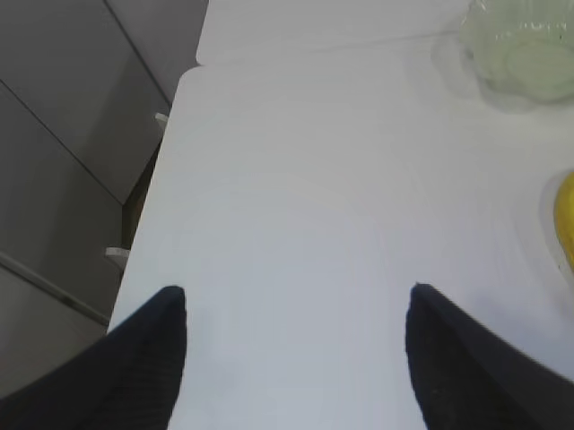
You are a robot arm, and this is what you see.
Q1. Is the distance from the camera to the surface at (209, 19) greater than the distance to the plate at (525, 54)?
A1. yes

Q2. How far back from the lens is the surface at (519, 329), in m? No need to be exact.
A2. 0.41 metres

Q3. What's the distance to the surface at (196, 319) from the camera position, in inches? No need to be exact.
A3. 19 inches

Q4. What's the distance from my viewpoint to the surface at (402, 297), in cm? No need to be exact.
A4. 44 centimetres

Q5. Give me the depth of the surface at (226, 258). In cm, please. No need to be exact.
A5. 51 centimetres

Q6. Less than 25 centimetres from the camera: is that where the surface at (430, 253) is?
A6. no

